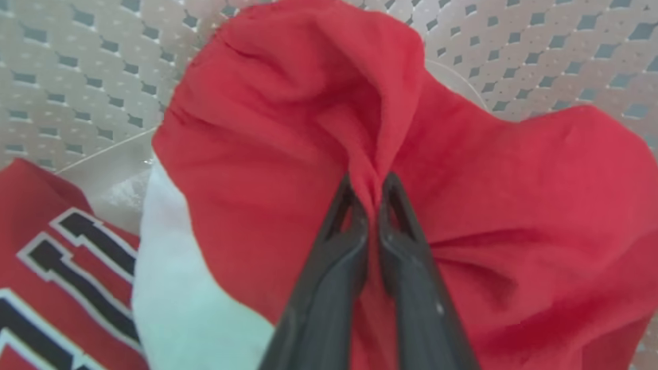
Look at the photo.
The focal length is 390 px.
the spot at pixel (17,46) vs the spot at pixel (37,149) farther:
spot at pixel (37,149)
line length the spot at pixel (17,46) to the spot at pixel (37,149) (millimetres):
49
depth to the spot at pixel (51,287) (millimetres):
113
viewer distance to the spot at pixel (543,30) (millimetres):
134
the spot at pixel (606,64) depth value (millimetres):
122
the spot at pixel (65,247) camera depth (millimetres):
120
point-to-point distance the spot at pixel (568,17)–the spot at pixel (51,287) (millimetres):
183
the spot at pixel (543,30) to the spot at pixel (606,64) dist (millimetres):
25
